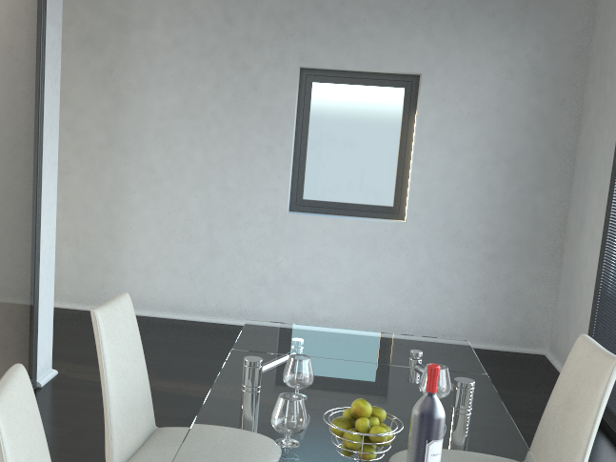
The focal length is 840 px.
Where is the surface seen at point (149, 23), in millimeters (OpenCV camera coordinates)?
(-1187, -1556, 6342)

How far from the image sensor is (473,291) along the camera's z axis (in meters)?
6.47

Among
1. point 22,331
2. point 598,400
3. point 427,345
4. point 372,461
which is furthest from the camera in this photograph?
point 22,331

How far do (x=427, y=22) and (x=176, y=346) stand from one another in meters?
2.93

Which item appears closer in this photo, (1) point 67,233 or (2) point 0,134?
(2) point 0,134

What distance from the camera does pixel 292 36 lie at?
20.7ft

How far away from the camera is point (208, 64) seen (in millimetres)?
6359

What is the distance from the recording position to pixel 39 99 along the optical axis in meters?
4.43

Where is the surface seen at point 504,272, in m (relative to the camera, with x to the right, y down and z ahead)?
(1.46, 0.32, 6.44)

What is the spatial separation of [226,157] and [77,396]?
8.06 ft

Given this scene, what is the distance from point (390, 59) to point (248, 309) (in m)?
2.15

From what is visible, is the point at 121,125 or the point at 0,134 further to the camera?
the point at 121,125

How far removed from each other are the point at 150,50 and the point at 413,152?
83.2 inches

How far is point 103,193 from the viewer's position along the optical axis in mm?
6515

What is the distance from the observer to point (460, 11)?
623 centimetres

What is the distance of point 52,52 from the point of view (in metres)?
4.57

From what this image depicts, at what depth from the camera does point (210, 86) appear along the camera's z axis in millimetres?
6378

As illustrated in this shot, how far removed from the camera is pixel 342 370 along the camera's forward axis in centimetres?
299

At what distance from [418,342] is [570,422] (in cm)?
90

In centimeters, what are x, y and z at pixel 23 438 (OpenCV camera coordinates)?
(-63, 46, 181)

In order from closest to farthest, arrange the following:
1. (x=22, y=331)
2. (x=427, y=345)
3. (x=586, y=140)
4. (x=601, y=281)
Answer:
(x=427, y=345)
(x=22, y=331)
(x=601, y=281)
(x=586, y=140)

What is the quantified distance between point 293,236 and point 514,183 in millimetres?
1669

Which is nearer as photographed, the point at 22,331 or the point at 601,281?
the point at 22,331
